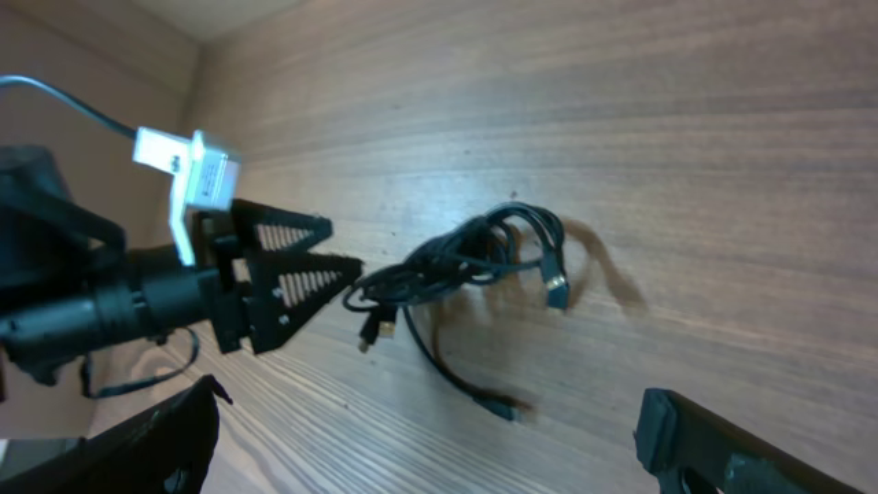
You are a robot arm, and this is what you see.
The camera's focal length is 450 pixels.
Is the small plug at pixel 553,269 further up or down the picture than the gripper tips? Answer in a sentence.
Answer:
The small plug at pixel 553,269 is further up in the picture.
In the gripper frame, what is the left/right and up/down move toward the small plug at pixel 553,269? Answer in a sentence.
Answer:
Move the gripper 8.3 centimetres to the right and 7.6 centimetres down.
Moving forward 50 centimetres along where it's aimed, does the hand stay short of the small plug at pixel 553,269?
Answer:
No.
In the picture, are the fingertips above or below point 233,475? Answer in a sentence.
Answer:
In the picture, the fingertips are above point 233,475.
